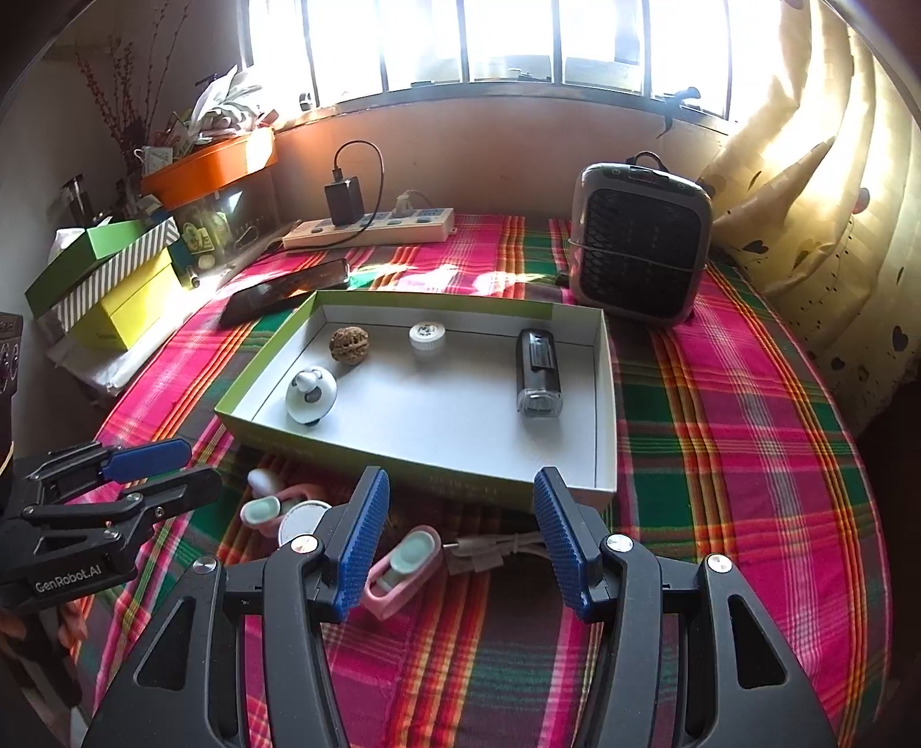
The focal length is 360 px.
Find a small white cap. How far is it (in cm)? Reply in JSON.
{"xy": [426, 336], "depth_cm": 25.4}
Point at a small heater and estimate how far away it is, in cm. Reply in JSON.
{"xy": [640, 224], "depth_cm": 22.4}
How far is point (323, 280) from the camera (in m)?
0.356
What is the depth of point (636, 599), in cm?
5.6
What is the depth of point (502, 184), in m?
0.494
